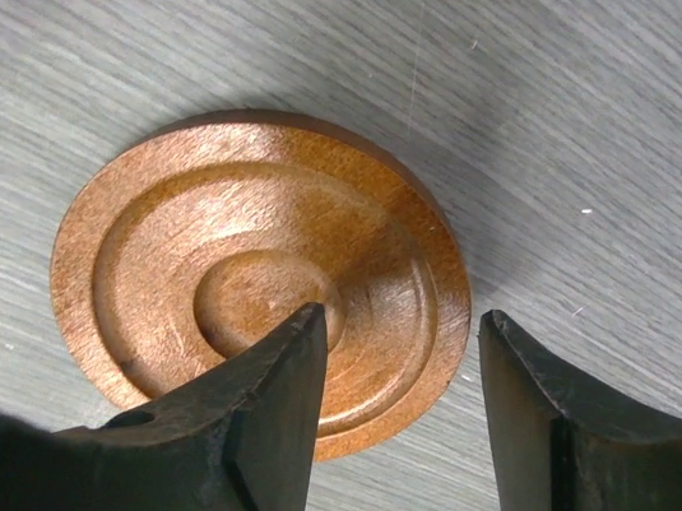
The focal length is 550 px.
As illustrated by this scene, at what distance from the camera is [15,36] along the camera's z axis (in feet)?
0.42

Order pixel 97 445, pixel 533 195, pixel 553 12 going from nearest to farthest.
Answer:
pixel 97 445
pixel 553 12
pixel 533 195

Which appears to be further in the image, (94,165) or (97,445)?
(94,165)

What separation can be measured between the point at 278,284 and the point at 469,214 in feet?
0.18

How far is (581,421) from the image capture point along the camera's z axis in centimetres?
7.0

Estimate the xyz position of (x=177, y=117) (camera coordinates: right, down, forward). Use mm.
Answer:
(-38, -33, 136)

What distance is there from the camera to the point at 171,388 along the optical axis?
0.540ft

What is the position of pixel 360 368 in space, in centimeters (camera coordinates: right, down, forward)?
(0.6, 3.3, 15.9)

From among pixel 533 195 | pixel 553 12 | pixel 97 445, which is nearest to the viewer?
pixel 97 445

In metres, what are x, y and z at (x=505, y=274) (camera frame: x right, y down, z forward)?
(0.046, 0.005, 0.151)

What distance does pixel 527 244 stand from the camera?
146 mm

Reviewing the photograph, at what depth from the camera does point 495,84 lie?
126mm

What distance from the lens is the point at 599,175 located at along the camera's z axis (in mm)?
135

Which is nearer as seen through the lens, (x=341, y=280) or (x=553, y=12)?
(x=553, y=12)

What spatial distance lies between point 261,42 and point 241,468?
9.0 centimetres

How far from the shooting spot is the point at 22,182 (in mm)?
147

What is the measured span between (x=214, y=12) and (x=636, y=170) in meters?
0.11

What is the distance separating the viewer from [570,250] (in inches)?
5.74

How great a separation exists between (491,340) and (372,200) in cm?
4.4

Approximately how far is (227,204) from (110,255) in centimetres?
3.3

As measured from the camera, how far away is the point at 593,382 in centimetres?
8.7

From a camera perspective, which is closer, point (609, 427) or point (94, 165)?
point (609, 427)

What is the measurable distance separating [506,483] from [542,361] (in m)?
0.03
